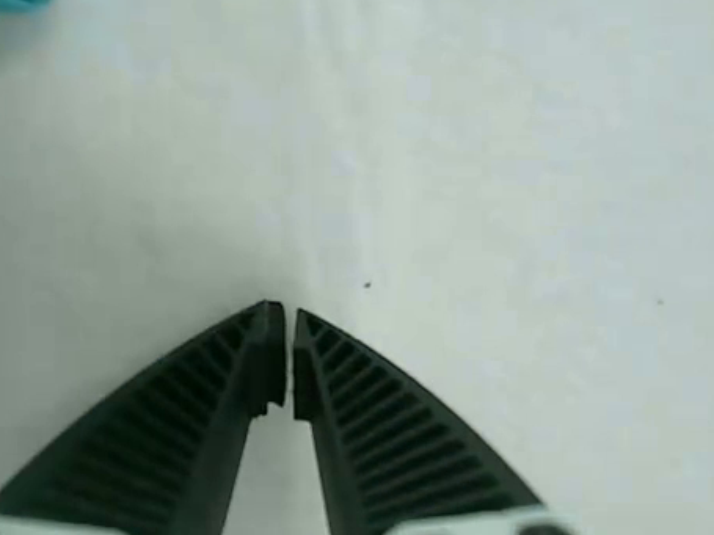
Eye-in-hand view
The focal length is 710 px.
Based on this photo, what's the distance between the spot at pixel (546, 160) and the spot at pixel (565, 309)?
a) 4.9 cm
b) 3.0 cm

b

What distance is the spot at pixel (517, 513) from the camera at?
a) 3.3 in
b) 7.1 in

a

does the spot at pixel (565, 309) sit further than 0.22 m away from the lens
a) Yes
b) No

b

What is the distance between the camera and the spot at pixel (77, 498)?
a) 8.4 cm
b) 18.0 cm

a

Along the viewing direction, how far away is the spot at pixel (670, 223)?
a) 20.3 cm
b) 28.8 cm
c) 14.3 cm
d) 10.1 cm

c

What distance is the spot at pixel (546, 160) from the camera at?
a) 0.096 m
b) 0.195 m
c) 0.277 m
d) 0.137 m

d

